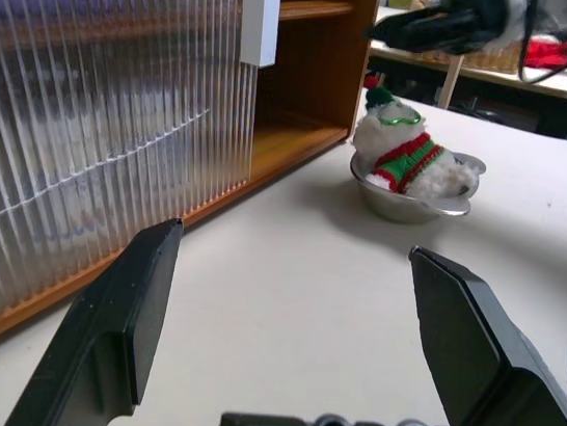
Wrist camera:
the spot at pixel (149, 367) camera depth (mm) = 79
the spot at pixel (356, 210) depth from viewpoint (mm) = 402
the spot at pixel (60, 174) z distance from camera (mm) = 224
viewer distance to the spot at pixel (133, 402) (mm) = 75
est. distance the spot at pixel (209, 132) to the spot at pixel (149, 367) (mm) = 250
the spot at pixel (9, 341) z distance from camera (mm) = 234
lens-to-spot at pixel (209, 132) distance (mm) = 310
